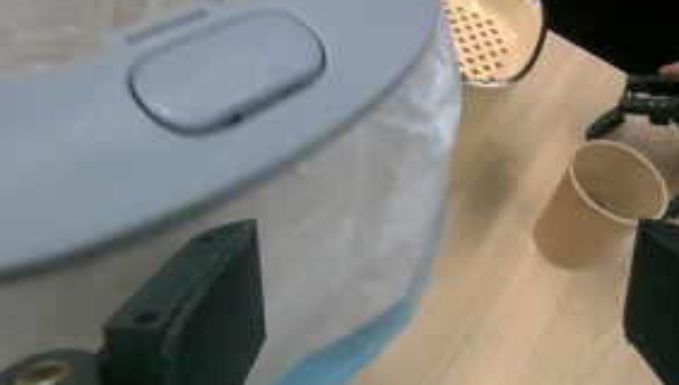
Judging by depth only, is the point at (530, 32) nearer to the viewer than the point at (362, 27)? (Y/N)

N

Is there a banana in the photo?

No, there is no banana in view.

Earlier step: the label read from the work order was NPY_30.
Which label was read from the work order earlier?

The label read from the work order was NPY_30.

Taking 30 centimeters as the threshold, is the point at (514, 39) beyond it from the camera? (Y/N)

Y

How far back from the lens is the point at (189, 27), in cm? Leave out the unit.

11.5

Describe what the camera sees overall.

A bin with a grey rim and a pale plastic liner takes up much of the view, standing on a light wood-look surface. To its right are a brown cup and a cream-coloured dish with holes in it and a dark rim. Dark gripper fingers show at the lower edges, and another black device is partly visible at the right.

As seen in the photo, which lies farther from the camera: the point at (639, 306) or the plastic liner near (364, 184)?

plastic liner near (364, 184)

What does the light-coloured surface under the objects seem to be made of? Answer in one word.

Wood

